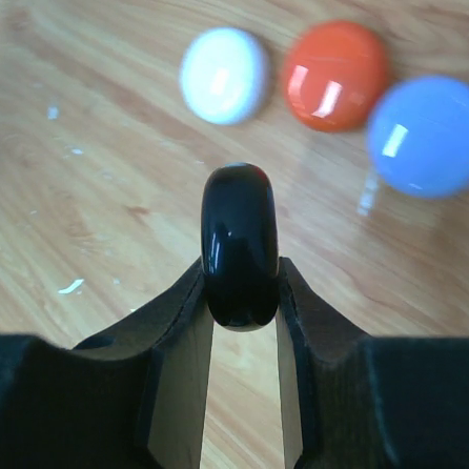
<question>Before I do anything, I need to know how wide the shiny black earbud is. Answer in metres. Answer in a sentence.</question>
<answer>For the shiny black earbud, the width is 0.019 m.</answer>
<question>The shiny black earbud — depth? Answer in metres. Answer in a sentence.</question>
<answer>The shiny black earbud sits 0.103 m from the camera.</answer>
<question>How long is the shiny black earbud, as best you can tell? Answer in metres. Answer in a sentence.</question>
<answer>Taking its longest dimension, the shiny black earbud measures about 0.046 m.</answer>
